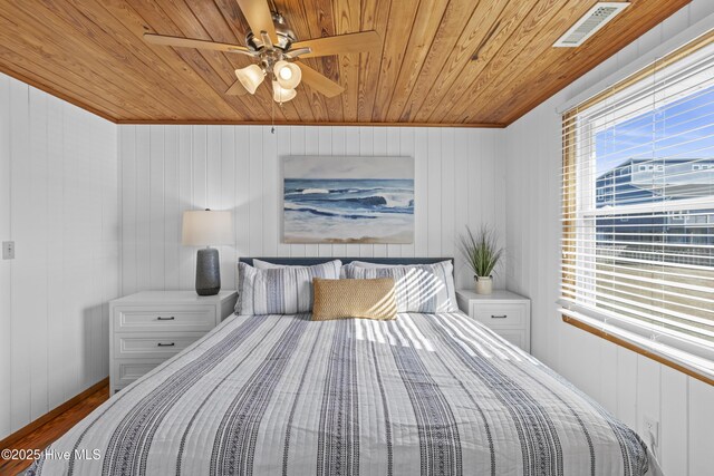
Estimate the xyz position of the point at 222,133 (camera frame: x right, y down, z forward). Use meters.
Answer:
(-1.22, -0.95, 3.37)

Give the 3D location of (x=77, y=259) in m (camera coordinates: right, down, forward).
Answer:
(-2.15, 0.16, 2.87)

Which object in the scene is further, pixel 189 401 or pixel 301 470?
pixel 189 401

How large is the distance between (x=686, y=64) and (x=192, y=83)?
2.68m

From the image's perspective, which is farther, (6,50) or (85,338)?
(85,338)

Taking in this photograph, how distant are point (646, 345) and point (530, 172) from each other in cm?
161

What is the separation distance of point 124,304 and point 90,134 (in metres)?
1.42

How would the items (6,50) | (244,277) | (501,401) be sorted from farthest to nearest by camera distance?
(244,277) → (6,50) → (501,401)

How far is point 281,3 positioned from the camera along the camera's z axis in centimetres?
160

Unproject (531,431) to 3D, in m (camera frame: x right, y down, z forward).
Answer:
(0.56, 0.63, 1.20)

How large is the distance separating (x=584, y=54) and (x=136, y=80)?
275 centimetres

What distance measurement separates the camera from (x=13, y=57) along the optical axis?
2125 mm

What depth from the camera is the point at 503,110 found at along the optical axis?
308cm

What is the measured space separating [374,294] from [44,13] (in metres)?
2.32

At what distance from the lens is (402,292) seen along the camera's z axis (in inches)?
112

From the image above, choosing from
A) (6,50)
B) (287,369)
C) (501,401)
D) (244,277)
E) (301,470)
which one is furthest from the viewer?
(244,277)

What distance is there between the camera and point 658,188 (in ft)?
5.68

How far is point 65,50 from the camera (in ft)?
6.72

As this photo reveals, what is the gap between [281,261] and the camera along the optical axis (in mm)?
3363

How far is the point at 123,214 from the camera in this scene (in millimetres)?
3365

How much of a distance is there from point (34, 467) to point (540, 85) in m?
3.18

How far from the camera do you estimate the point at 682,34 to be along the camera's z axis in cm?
154

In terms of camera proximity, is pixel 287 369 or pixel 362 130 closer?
pixel 287 369
